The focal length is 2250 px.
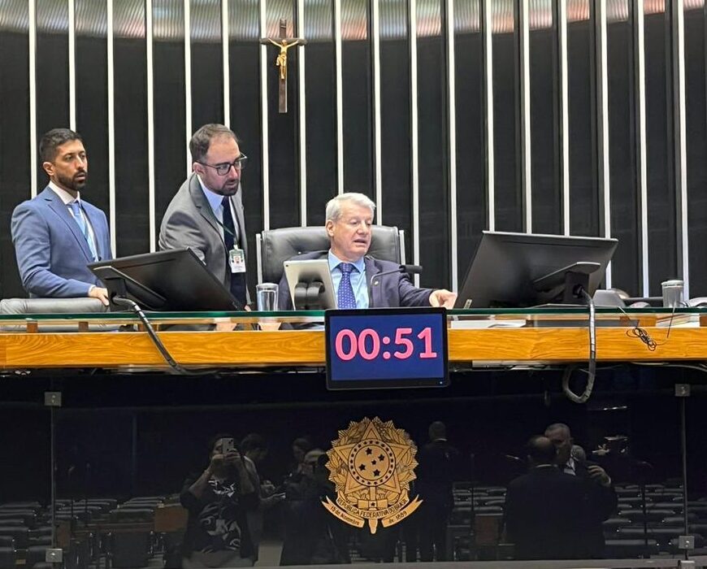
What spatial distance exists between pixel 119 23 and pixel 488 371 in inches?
293

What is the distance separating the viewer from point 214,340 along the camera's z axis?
4094 mm

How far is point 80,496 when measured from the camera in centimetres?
434

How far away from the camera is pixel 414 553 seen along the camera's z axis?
4.34 m

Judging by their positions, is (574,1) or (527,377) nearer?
(527,377)

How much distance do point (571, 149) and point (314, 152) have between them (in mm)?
1318

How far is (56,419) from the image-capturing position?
4.37 metres

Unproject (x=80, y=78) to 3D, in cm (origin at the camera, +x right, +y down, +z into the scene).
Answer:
(-139, -105, 1149)

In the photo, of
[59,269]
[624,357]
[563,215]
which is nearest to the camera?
[624,357]

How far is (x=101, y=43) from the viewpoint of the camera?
1153 centimetres

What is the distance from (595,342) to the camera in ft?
13.4

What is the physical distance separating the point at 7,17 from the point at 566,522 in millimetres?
7670

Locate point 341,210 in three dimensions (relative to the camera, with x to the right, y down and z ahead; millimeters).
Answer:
(-38, -238, 7289)

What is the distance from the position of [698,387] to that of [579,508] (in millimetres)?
354

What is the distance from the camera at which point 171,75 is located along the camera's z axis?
1148 centimetres

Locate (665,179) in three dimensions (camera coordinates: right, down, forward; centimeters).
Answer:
(160, -54, 1151)

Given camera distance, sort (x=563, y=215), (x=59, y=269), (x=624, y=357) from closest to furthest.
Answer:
(x=624, y=357)
(x=59, y=269)
(x=563, y=215)

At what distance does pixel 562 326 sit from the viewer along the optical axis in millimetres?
4133

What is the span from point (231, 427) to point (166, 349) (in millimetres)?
342

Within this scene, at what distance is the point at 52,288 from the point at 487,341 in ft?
11.2

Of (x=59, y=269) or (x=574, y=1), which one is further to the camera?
(x=574, y=1)

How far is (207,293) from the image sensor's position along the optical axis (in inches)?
181

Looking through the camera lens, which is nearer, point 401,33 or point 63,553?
point 63,553
